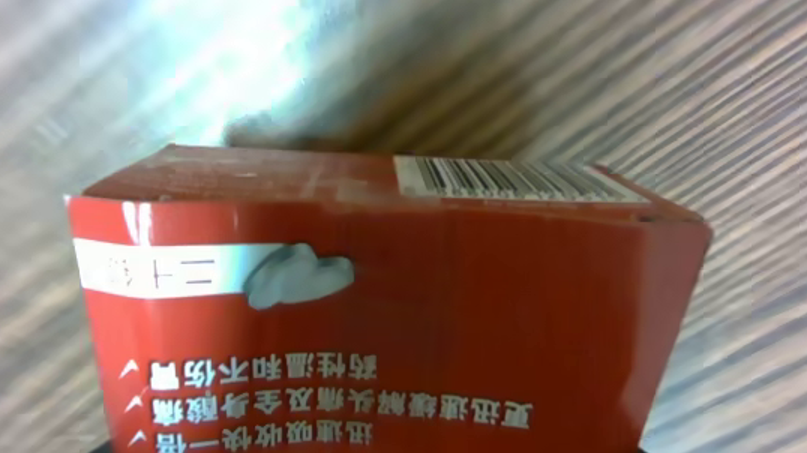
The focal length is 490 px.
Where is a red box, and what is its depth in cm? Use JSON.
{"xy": [386, 321], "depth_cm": 5.4}
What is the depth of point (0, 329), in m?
0.110
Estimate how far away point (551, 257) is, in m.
0.052
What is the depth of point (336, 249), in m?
0.052
